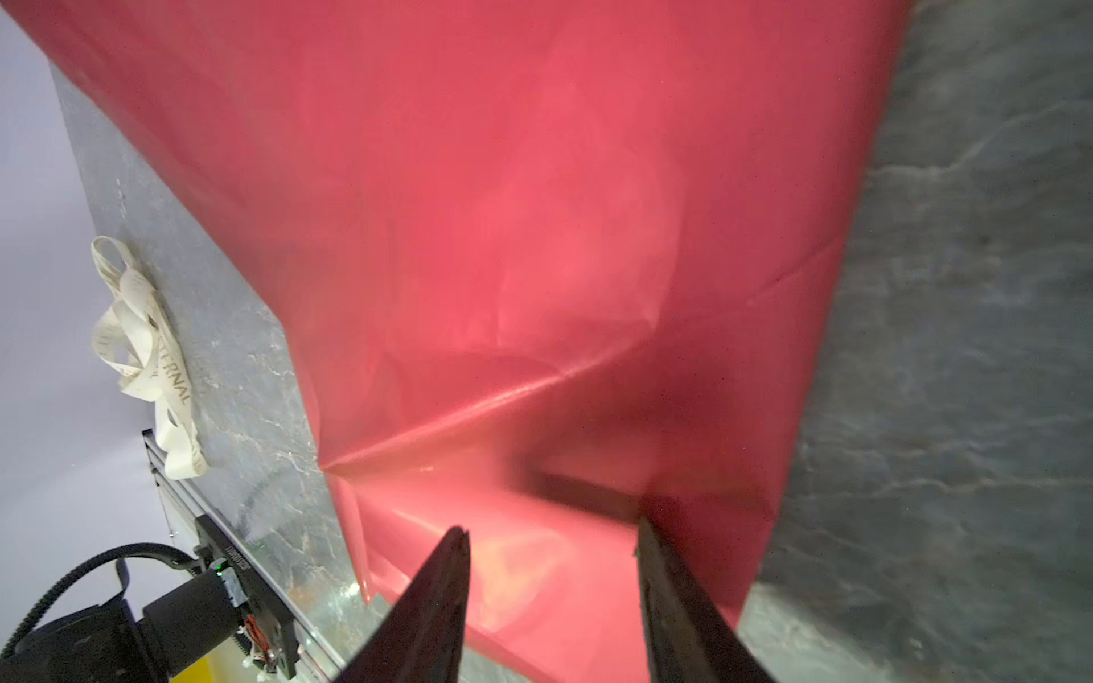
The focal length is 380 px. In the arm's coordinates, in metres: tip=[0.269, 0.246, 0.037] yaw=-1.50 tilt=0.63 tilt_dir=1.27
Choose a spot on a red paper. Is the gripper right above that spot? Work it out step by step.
Red paper: at (529, 205)
Going straight down, the gripper lands at: (578, 509)
Gap right in the image ≈ -0.006 m
Gap up in the image ≈ 0.076 m
Image right, in the arm's axes = (cos(yaw), sin(yaw)) = (cos(-1.50), sin(-1.50)) = (0.071, -0.997)
Image up, in the arm's axes = (-sin(yaw), cos(yaw)) = (0.997, 0.071)
Move = gap right × image right + gap up × image up = -0.006 × (0.071, -0.997) + 0.076 × (0.997, 0.071) = (0.075, 0.011) m
Target = tip + move = (0.269, 0.246) + (0.075, 0.011) = (0.344, 0.257) m
Length of the move = √(0.075² + 0.011²) = 0.076 m
Lined up (within 0.02 m)? 0.076 ≥ 0.02, so no
